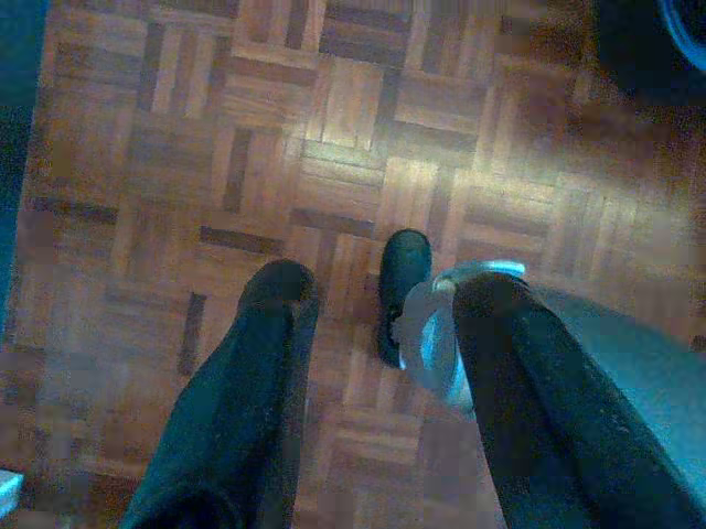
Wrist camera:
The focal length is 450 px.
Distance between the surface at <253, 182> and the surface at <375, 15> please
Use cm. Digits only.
29.7

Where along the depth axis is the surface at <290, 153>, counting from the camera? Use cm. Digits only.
63.2

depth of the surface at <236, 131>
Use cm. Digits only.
63.6

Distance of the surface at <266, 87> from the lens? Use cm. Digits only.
63.0

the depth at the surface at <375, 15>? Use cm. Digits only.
63.3

